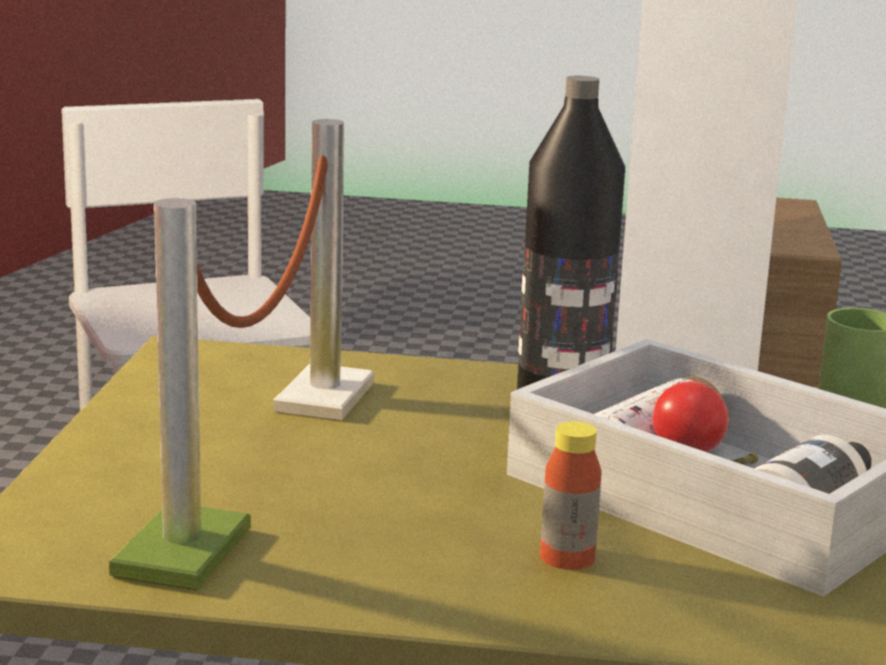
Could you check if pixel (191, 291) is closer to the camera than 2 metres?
yes
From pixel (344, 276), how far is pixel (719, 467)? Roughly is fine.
3.9 metres
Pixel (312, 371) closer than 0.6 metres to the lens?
no
